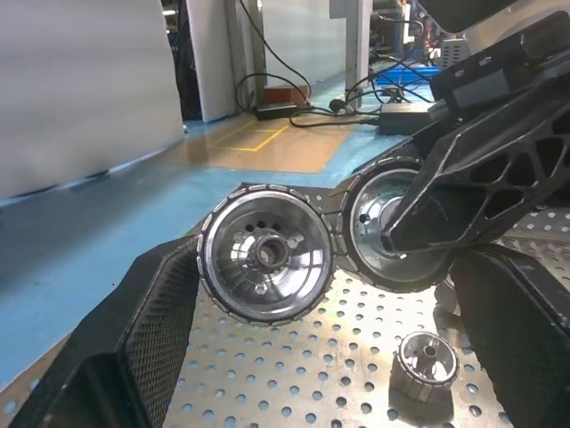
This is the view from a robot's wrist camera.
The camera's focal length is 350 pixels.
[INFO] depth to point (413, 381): 19.2 cm
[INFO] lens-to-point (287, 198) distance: 9.6 cm
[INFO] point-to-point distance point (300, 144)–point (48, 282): 48.0 cm
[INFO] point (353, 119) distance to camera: 85.2 cm
